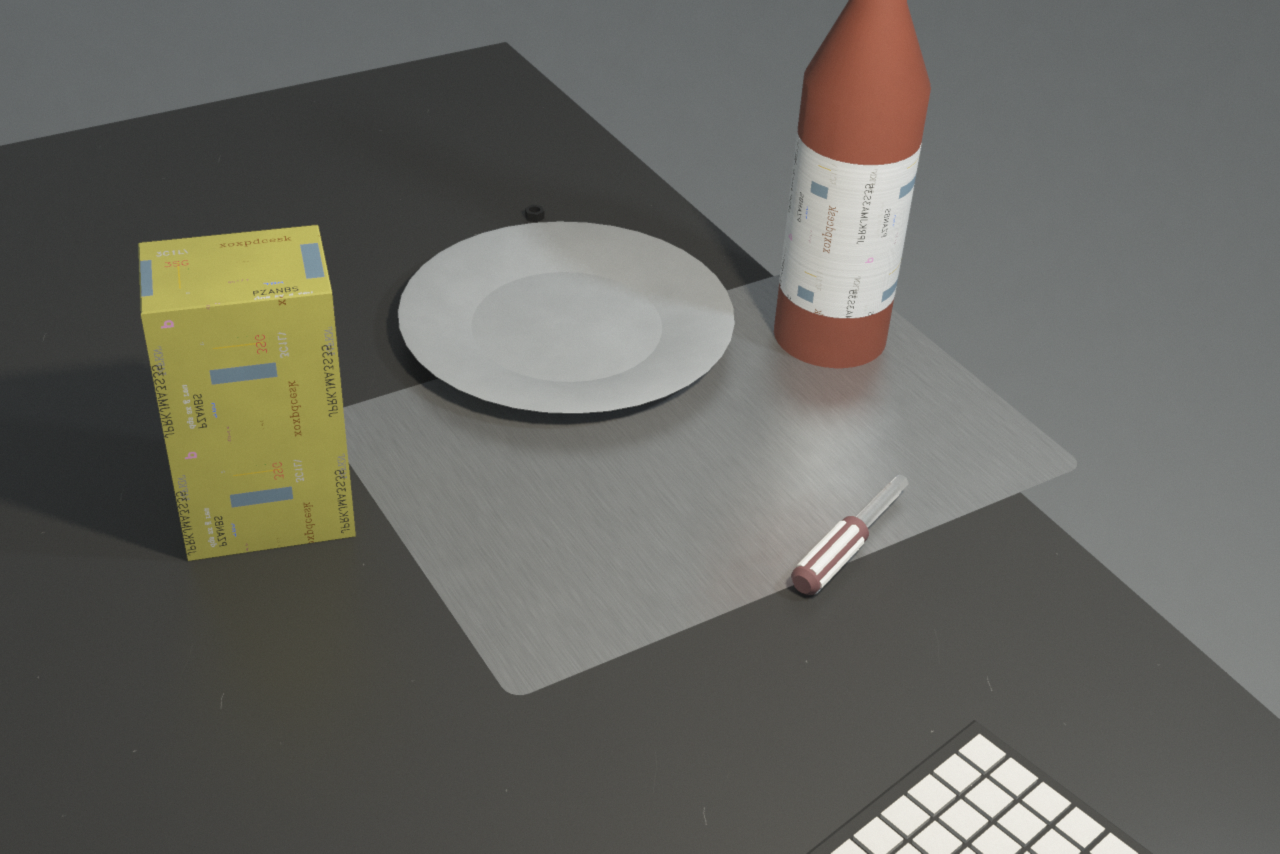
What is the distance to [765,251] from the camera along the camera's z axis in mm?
2307

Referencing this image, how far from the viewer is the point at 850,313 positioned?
0.988 meters

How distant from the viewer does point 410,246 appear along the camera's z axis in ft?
3.634

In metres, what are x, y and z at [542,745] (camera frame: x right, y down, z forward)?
(-0.048, 0.156, 0.761)

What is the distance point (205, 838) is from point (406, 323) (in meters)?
0.394

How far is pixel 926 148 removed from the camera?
2578 mm

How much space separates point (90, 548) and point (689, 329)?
1.306 feet

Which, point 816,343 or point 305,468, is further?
point 816,343

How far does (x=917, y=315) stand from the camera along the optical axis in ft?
7.192

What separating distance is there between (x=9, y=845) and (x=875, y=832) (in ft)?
1.290

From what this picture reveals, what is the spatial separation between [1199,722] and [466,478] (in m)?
0.424

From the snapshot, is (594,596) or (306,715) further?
(594,596)

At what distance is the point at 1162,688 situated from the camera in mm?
808

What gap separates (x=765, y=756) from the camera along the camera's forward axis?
761 mm

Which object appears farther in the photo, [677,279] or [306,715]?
[677,279]

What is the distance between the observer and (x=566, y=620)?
82.7 cm

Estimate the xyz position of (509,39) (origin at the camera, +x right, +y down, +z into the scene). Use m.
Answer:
(-0.238, -0.708, 2.834)
